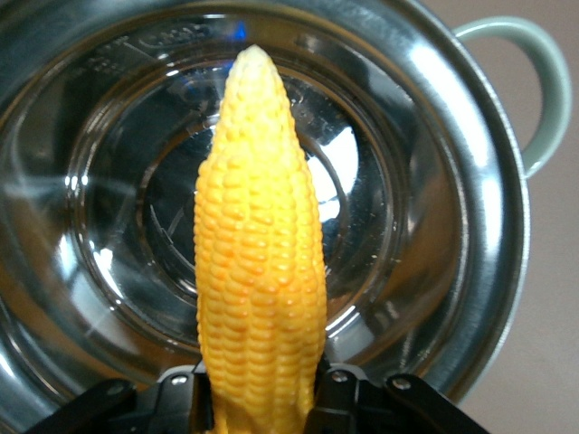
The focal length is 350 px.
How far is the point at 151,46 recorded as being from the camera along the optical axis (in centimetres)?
14.1

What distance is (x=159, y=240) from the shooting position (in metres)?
0.210

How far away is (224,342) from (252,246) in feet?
0.108

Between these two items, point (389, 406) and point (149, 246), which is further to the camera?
point (149, 246)

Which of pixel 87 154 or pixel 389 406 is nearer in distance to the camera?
pixel 389 406

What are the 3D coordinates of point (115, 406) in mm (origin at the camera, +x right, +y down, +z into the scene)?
(-52, 55, 102)

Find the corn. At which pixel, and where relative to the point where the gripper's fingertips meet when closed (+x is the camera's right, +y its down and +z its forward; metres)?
(261,262), offset (0.002, -0.047, -0.063)

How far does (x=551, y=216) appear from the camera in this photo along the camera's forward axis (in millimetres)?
292

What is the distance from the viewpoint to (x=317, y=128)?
185 mm

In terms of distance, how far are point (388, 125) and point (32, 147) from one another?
0.157 meters

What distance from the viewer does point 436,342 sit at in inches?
6.46

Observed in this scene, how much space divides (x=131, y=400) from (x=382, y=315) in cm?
11.9

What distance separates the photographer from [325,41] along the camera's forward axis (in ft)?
0.425

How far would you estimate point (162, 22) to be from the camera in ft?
0.435

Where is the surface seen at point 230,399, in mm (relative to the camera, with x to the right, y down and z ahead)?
(-20, 59, 113)

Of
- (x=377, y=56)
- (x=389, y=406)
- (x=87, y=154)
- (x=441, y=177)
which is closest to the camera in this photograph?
(x=389, y=406)

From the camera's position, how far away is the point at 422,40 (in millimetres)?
121

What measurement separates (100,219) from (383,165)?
15.4 centimetres
